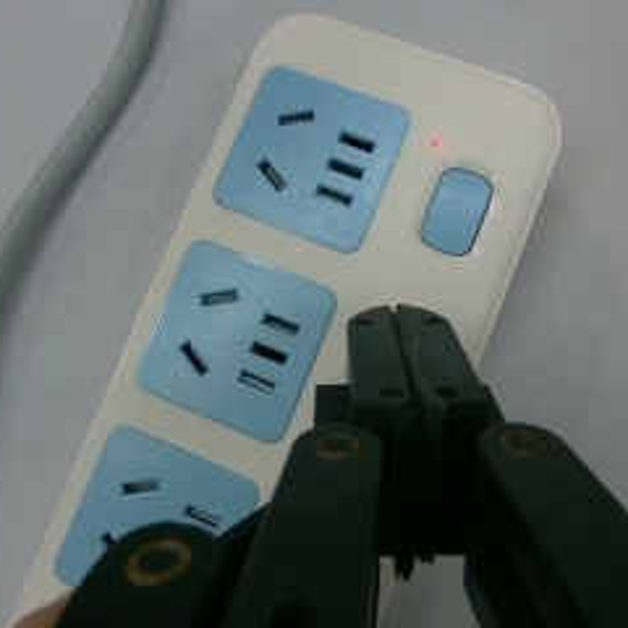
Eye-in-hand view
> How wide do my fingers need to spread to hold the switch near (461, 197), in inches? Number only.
0.5
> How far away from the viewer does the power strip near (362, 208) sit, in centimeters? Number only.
12.6
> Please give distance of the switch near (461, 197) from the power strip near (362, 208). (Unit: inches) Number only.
0.9
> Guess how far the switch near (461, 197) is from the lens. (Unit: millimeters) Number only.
125
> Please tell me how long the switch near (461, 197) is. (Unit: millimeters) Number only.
18
